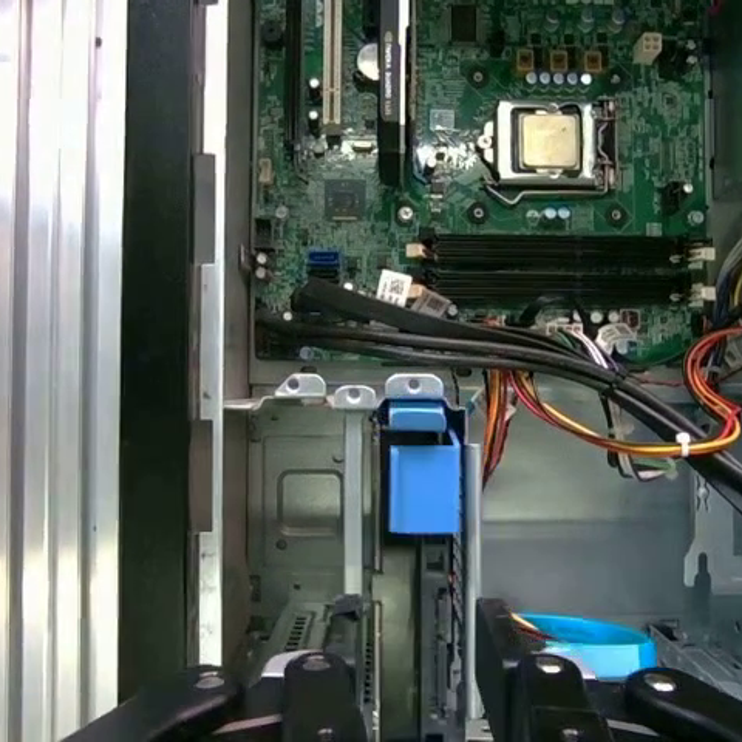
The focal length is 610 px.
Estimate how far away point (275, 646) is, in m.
0.279
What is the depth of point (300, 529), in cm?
33.4
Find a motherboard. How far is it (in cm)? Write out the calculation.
Position in the image: (483, 161)
Opposite edges: (255, 181), (705, 181)
Size in pixels = 705 - 255 = 450 px
Real size: about 24.2 cm
Distance from the camera = focal length * real size / size in pixels = 610 * 24.2 / 450 = 32.8 cm
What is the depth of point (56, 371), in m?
0.340
